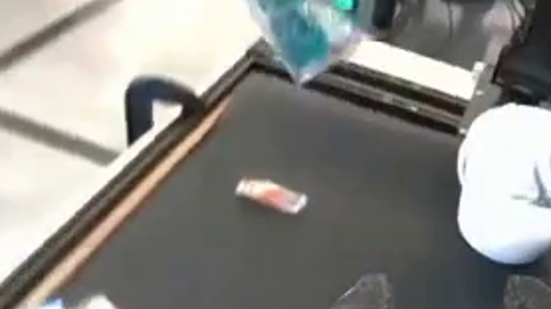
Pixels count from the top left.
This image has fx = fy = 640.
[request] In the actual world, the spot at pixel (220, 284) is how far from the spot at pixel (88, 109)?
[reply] The distance is about 179.3cm.
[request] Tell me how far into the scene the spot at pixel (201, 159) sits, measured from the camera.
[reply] About 77.8cm.
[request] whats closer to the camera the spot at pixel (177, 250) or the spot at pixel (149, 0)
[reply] The spot at pixel (177, 250), I think.
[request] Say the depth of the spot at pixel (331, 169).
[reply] 77.7cm or so.
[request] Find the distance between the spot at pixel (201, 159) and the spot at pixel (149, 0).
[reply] Looks like 231.4cm.
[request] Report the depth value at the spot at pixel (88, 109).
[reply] The spot at pixel (88, 109) sits about 231.5cm away.
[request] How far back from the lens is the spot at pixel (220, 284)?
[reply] 63.3cm or so.
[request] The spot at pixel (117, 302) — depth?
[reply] It's about 61.3cm away.
